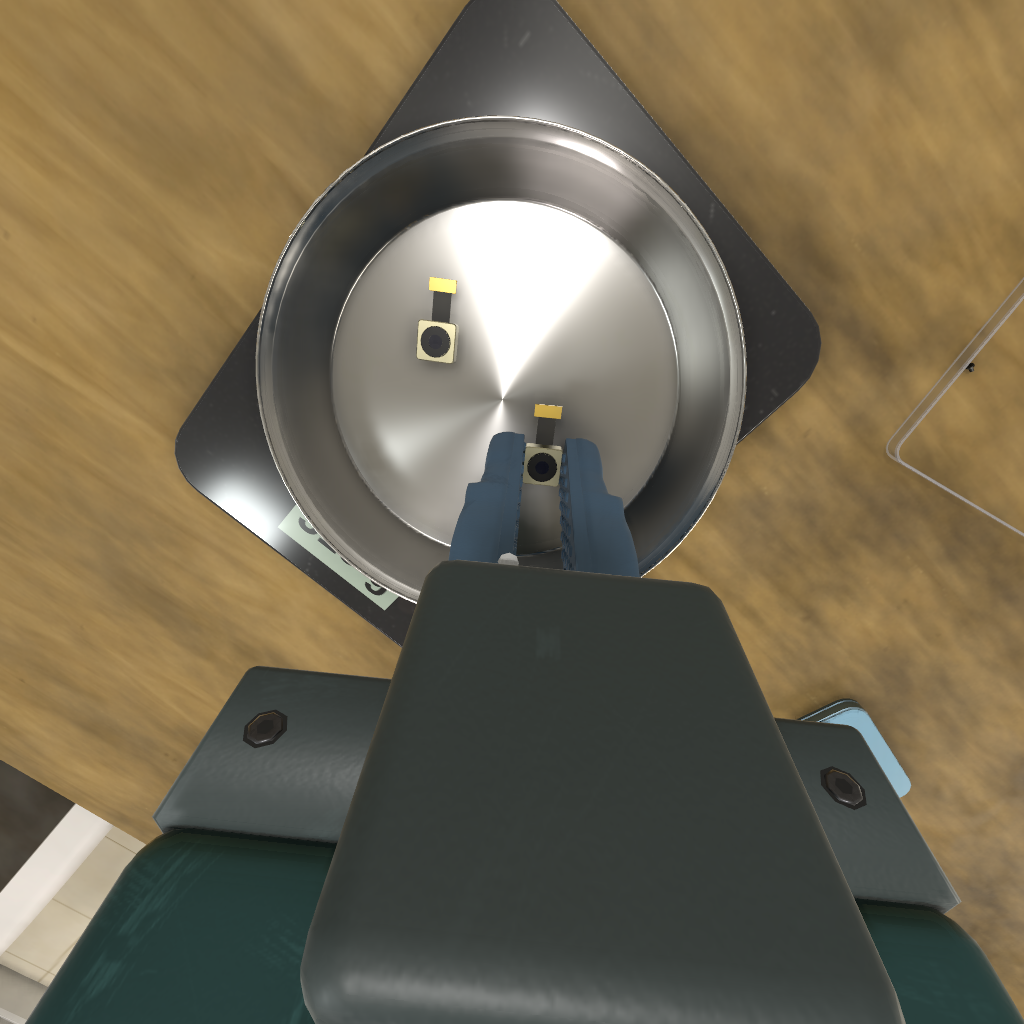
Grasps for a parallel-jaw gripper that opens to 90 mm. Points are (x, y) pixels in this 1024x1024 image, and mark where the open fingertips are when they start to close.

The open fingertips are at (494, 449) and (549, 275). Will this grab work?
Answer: No

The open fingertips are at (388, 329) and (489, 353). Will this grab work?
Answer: Yes

